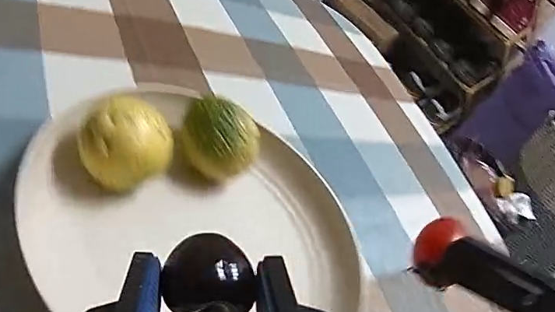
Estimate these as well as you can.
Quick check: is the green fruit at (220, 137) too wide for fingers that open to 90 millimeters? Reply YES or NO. NO
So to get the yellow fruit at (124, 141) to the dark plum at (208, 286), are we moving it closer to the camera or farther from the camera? Closer
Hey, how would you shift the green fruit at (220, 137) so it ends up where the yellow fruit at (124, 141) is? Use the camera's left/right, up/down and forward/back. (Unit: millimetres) 51 millimeters left; 3 millimeters down; 46 millimeters back
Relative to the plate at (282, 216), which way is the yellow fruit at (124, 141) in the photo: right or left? Left
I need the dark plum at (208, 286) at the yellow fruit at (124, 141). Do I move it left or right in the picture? Left
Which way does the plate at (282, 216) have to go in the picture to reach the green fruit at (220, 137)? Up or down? Up
